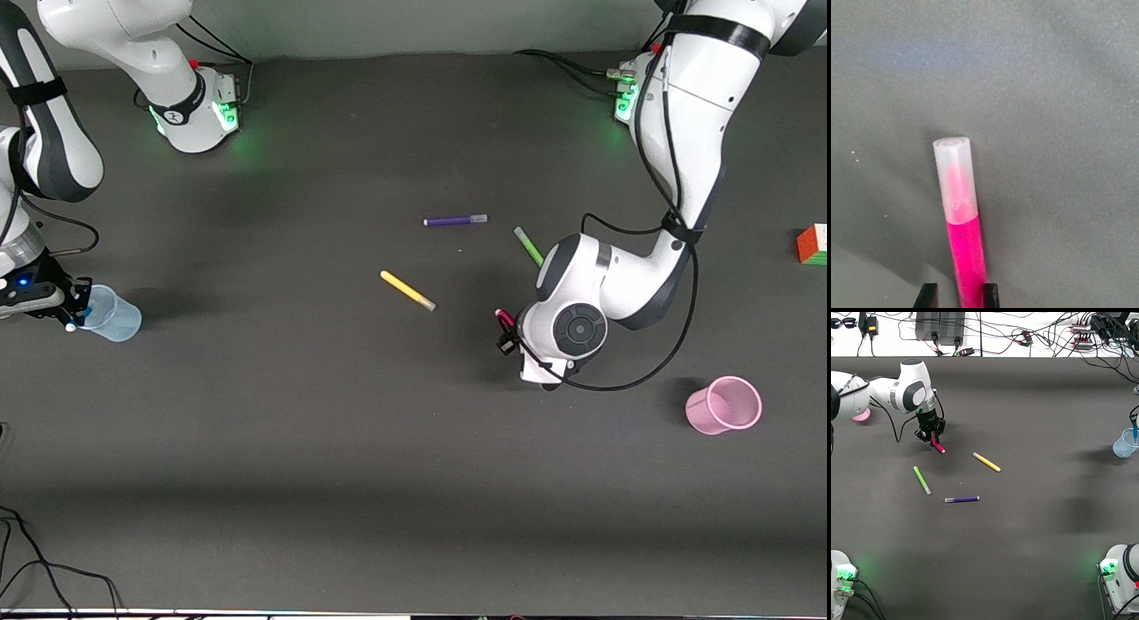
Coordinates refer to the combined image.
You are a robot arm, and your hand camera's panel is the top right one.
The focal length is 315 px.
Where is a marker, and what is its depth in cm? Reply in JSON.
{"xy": [961, 225], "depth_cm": 13.5}
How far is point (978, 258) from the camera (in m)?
0.14
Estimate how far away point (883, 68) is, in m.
0.12
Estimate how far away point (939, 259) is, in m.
0.16
